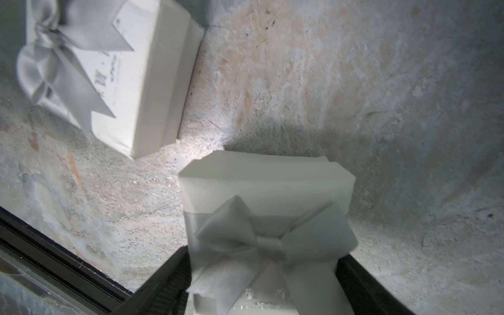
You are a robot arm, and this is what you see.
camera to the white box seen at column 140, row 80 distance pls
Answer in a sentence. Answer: Along the camera's viewing axis, the white box seen at column 140, row 80 is 81 mm out.
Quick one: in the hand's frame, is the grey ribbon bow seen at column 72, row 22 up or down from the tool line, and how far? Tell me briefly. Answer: Shift 102 mm up.
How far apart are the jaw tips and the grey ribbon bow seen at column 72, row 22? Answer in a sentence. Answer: The grey ribbon bow seen at column 72, row 22 is located 136 mm from the end effector's fingertips.
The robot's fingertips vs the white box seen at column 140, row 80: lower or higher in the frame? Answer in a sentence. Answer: In the frame, the robot's fingertips appear lower than the white box seen at column 140, row 80.
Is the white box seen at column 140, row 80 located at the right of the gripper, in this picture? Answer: nope
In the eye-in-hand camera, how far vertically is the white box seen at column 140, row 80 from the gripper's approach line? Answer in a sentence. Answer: Relative to where the jaws point in the wrist view, the white box seen at column 140, row 80 is 80 mm up.
